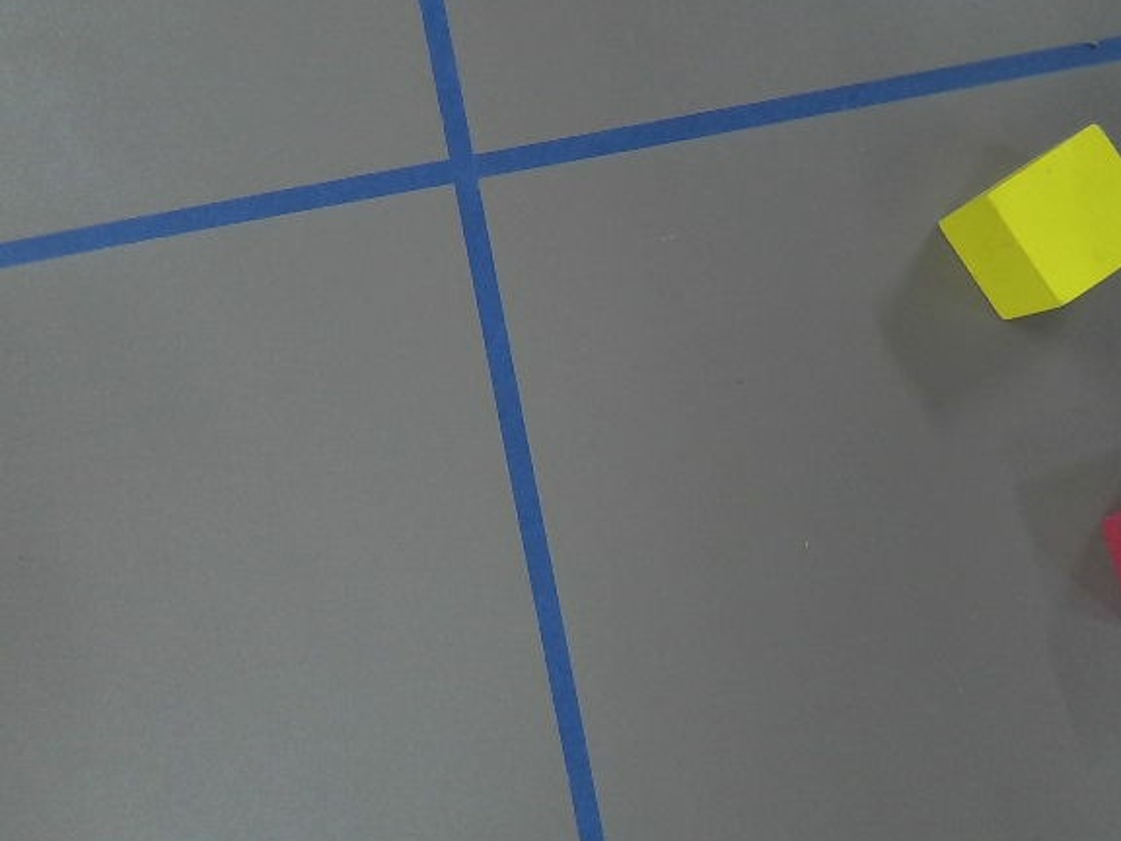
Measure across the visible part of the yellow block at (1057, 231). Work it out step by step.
Real size ≈ 4.9 cm
Edges: (1017, 171), (1093, 285)
Apparent size = √((1093 − 1017)² + (285 − 171)²) = 137 px
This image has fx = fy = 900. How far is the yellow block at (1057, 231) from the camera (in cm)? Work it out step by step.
Distance = focal length × real size ÷ apparent size = 900 × 4.9 ÷ 137 = 32.2 cm
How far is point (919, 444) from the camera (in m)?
0.377
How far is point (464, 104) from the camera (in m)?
0.373
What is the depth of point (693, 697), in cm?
37.5
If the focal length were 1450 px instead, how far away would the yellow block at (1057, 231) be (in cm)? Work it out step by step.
Distance = focal length × real size ÷ apparent size = 1450 × 4.9 ÷ 137 = 51.9 cm
